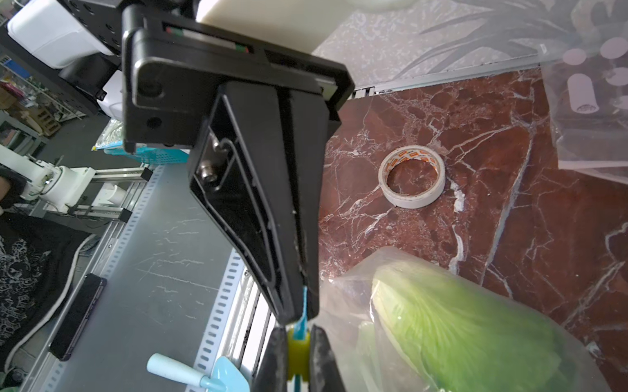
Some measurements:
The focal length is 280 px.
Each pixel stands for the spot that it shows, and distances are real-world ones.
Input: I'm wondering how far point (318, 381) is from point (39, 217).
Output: 122.4 cm.
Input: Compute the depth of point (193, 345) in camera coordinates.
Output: 46.0 cm.
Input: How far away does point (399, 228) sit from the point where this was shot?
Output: 41.8 cm.
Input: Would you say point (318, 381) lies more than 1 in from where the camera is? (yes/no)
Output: Yes.
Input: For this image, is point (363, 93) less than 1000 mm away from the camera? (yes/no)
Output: Yes.
